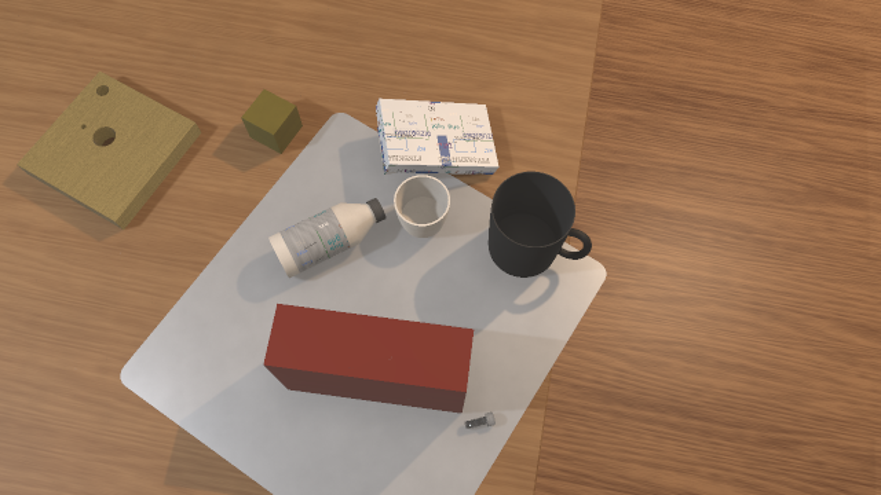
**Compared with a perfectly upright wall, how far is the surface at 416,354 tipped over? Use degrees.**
~90°.

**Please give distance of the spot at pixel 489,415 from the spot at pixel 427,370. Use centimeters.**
~14.3 centimetres.

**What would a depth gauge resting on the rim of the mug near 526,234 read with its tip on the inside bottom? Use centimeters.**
~11.0 centimetres.

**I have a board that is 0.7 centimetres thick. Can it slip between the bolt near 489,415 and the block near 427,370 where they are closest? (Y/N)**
Y.

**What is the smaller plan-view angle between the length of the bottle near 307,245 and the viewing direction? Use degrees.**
~60°.

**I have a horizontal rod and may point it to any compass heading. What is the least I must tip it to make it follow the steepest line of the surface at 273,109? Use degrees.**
~0°.

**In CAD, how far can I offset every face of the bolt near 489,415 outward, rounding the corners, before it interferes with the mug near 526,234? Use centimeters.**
~17.3 centimetres.

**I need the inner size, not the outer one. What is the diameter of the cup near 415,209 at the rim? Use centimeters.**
~6.5 centimetres.

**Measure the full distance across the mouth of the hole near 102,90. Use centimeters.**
~1.7 centimetres.

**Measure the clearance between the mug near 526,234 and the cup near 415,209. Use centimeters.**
~5.2 centimetres.

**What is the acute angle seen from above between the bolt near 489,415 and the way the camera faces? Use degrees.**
~75°.

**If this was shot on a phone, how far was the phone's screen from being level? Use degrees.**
~22°.

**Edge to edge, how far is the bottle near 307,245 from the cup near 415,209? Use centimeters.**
~1.4 centimetres.

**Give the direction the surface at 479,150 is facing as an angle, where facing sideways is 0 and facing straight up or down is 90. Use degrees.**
~71°.

